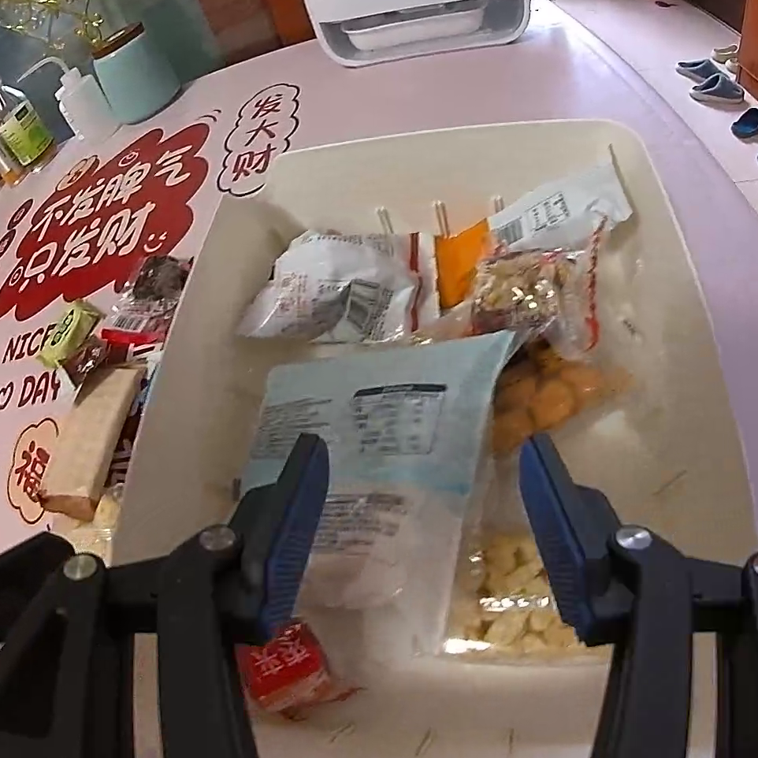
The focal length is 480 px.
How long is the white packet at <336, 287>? I'd guess 10.0 cm.
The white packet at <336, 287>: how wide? 6.1 cm
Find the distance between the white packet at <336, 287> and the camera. It's roughly 25.7 cm from the lens.
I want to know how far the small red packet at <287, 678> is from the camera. About 15.7 cm.
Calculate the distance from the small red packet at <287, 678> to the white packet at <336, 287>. roughly 19.7 cm
